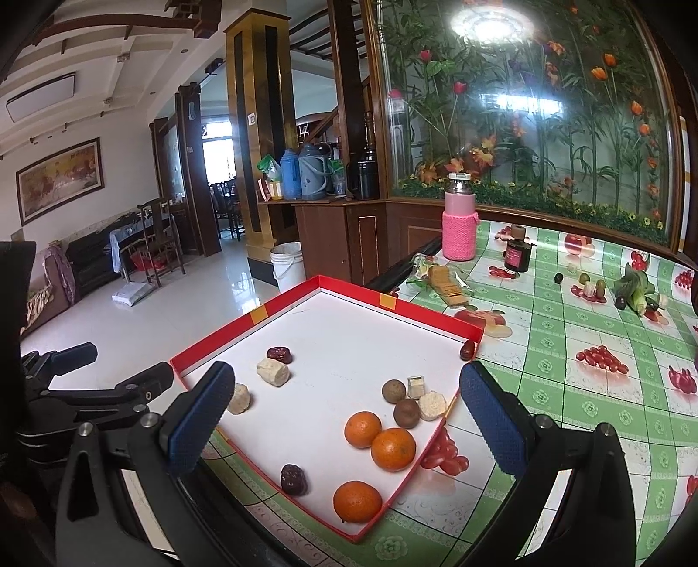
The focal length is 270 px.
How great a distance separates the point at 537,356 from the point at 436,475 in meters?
0.197

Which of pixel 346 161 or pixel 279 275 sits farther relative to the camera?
pixel 279 275

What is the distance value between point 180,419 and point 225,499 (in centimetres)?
15.4

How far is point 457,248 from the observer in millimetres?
529

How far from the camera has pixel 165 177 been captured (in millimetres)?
3619

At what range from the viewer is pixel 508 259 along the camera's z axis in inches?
18.97

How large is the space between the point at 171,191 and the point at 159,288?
2260 millimetres

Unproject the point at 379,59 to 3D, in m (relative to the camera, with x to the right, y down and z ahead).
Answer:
(0.196, -1.325, 1.126)

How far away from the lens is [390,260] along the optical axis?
164.7cm

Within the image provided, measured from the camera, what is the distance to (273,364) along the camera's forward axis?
0.252 metres

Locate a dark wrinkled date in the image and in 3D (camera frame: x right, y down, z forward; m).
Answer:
(293, 480), at (-0.037, 0.138, 0.154)

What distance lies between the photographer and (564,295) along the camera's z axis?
0.370 metres

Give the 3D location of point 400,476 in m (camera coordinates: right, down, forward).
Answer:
(0.041, 0.144, 0.165)

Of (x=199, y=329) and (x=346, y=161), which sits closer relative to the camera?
(x=346, y=161)

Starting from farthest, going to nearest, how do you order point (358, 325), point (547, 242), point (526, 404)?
point (547, 242)
point (358, 325)
point (526, 404)

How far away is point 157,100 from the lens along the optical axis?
2.715 metres

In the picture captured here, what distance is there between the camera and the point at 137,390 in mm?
105

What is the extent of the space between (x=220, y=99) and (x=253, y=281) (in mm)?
3517

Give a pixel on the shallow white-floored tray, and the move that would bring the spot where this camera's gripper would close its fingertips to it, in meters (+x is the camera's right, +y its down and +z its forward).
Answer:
[284,305], offset (-0.088, -0.011, 0.244)
